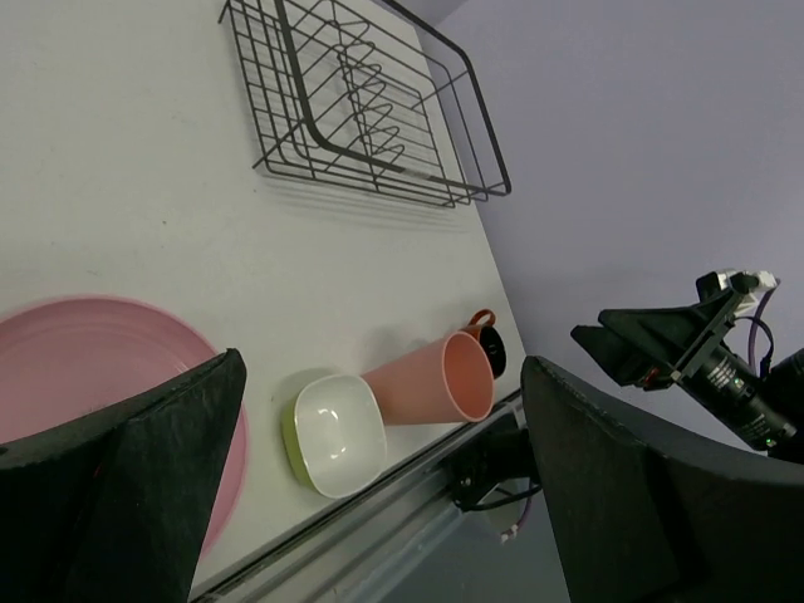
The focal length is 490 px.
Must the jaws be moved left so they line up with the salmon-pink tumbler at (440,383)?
no

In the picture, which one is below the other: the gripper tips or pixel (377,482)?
pixel (377,482)

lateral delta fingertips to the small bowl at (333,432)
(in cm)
left: 6.2 cm

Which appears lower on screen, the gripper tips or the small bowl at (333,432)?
the small bowl at (333,432)

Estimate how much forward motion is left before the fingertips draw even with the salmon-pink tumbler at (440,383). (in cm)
roughly 14.5 cm

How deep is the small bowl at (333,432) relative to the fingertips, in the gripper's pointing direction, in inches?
roughly 5.1 in

